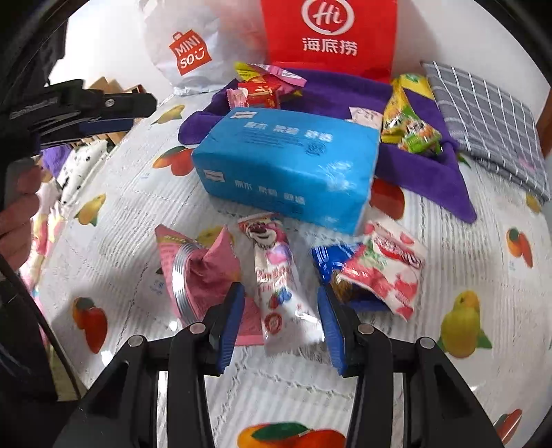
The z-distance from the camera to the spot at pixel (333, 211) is 15.8 cm.
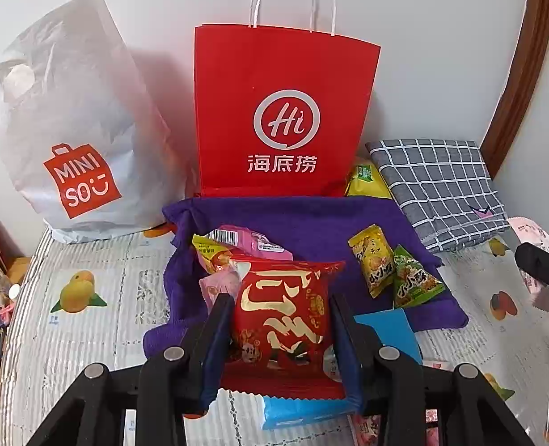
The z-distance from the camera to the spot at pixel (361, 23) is 33.8 cm.
